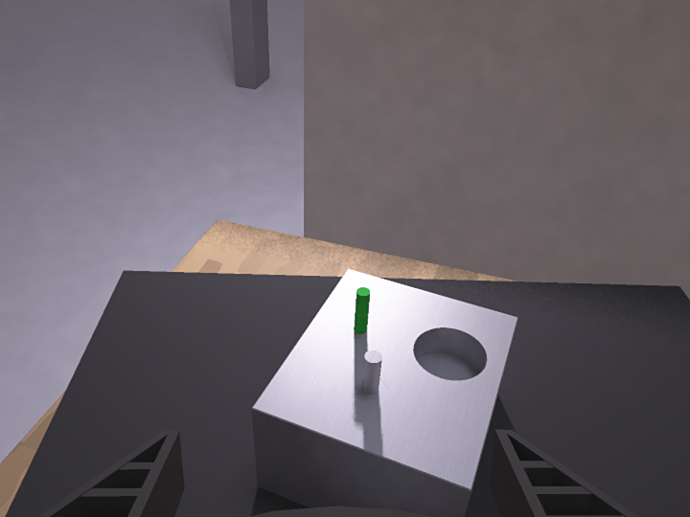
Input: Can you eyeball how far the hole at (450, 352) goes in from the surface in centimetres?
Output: 1.8
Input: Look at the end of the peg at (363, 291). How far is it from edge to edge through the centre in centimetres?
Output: 0.7
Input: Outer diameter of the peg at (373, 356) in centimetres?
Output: 0.7
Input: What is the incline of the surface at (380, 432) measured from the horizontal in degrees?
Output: 0
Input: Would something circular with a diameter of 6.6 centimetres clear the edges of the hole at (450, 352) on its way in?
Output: no
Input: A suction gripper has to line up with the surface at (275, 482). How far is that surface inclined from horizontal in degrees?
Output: 90
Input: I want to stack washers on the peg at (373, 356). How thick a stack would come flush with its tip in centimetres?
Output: 2.0
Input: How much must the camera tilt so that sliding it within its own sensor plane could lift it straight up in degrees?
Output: 36
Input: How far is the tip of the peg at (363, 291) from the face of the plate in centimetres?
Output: 2.4
